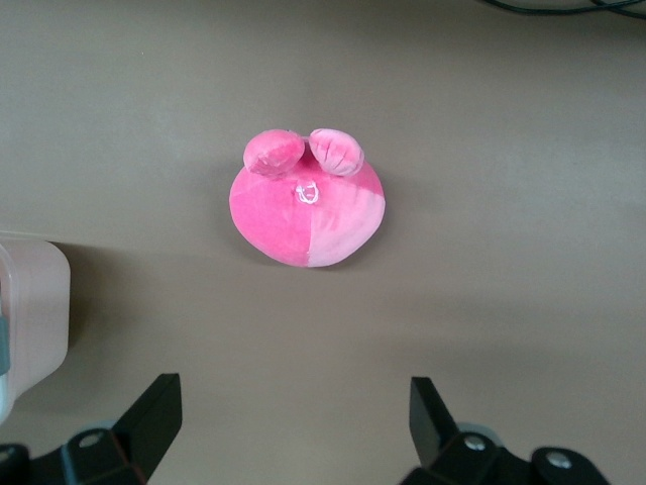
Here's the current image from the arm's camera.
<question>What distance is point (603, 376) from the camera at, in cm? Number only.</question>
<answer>56.6</answer>
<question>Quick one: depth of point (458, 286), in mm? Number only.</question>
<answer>556</answer>
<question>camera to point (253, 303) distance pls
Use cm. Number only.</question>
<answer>56.2</answer>
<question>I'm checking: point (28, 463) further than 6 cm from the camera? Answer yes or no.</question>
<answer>Yes</answer>
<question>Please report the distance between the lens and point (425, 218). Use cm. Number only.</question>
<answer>54.7</answer>
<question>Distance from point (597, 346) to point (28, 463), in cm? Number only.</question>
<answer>66.5</answer>
